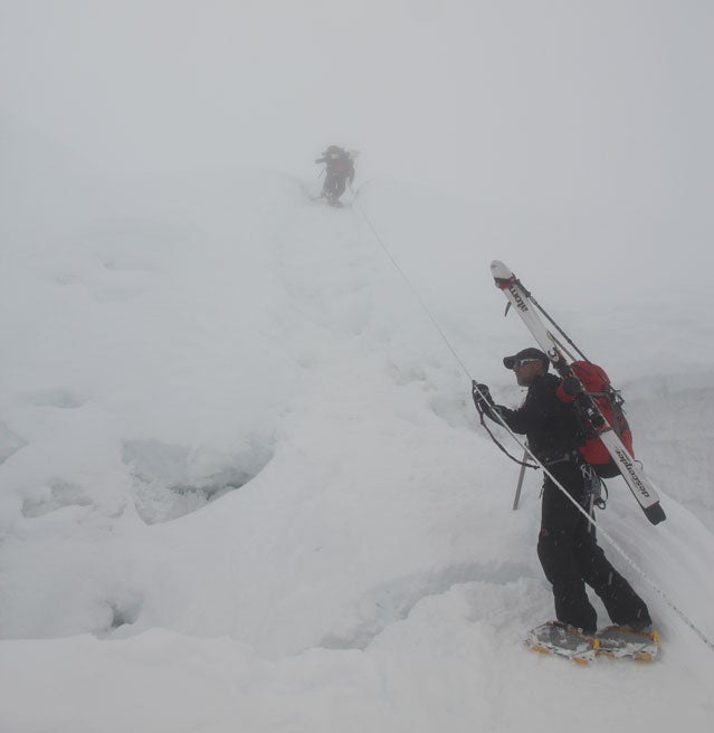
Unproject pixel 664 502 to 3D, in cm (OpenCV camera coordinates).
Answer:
(296, 131, 431)

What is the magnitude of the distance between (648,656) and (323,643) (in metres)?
2.19

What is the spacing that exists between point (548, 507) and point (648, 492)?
74 cm

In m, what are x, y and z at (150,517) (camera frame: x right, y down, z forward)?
(-2.25, 1.65, 4.87)

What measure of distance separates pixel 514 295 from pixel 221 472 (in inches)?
151

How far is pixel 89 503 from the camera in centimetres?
466

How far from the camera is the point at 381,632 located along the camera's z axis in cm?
338

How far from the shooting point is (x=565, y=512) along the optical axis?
3.44 meters

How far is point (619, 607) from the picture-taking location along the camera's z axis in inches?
125

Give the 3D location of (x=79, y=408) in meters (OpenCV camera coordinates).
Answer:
(-3.28, 0.50, 5.30)

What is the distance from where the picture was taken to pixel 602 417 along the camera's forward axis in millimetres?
3375

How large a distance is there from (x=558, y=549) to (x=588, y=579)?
0.29 metres

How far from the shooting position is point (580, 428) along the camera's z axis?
11.6 feet

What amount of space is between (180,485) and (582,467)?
13.8 feet

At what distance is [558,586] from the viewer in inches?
128

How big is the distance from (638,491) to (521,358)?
4.33 feet

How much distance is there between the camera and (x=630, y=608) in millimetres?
3166

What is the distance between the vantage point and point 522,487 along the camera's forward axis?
15.2ft
